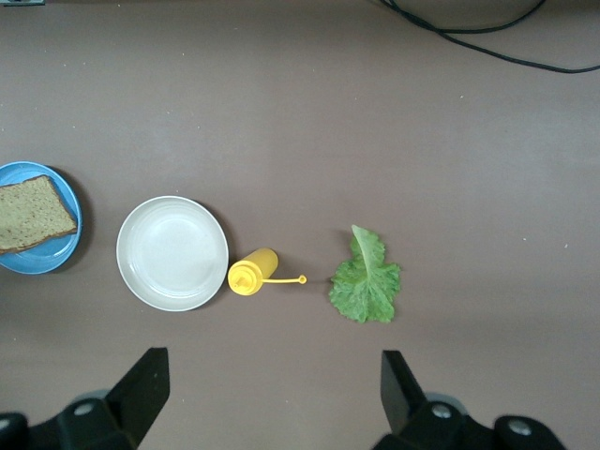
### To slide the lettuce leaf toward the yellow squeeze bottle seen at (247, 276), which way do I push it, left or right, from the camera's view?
left

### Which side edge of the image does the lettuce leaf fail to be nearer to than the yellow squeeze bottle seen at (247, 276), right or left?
left

